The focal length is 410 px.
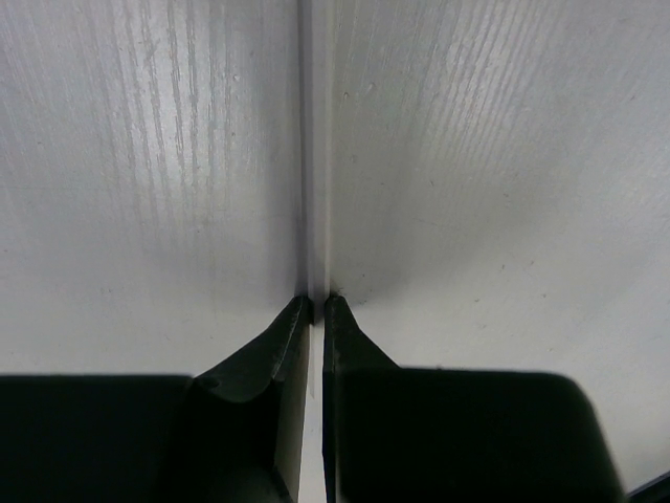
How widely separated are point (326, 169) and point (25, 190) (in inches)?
3.17

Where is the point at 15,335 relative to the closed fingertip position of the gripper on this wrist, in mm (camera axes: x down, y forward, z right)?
(12, 1, -112)

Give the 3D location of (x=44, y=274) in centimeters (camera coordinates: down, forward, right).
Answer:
(0.5, 12.9, -9.2)

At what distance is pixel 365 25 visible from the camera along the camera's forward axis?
8.6cm

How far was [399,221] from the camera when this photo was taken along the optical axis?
0.122 metres

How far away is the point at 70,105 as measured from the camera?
0.306 feet

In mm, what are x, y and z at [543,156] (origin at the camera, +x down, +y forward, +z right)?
(-27, 109, 57)

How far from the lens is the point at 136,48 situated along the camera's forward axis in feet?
0.283

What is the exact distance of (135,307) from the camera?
142 millimetres

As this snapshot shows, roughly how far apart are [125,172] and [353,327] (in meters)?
0.072

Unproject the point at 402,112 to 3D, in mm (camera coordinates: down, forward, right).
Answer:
(-35, 99, 17)

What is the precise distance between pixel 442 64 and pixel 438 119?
0.013 m

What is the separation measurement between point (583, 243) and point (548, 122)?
0.050 m

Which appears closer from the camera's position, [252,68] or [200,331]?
[252,68]

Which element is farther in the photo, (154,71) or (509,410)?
(154,71)

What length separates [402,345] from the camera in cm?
16.5

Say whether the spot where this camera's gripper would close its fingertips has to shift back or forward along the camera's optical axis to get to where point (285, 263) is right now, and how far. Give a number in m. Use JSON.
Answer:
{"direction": "back", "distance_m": 0.018}

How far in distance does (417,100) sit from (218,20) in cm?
4.7

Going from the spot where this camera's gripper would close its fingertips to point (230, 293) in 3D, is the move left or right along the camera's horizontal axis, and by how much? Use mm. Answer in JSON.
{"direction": "left", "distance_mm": 29}

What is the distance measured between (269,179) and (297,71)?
0.097ft

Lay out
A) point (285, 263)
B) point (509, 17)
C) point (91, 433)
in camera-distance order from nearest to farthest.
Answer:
point (91, 433), point (509, 17), point (285, 263)

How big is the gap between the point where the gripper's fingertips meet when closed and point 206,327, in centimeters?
4.2

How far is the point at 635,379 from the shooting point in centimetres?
19.6

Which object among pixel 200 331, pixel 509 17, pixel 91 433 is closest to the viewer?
pixel 91 433

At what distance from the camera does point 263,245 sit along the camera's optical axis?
125 millimetres

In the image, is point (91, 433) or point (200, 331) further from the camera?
point (200, 331)

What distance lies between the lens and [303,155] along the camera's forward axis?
4.14 inches
